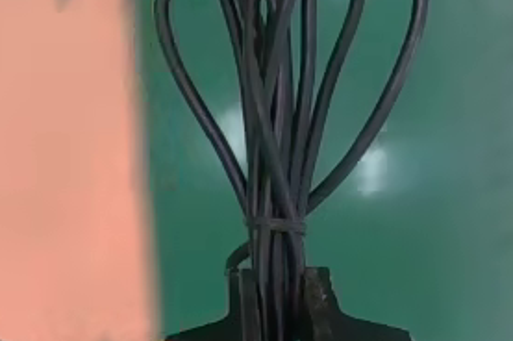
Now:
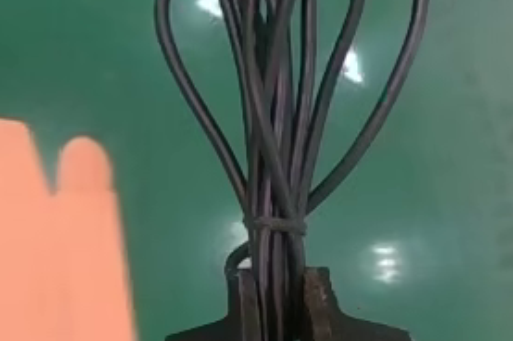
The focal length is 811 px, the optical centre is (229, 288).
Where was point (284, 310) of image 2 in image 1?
on the gripper
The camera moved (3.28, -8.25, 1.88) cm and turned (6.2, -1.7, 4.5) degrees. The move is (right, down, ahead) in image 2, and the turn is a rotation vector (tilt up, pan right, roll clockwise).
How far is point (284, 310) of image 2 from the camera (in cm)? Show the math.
Match in image 1: it moves with the camera, so can't triangulate
Estimated depth ≈ 14.7 cm
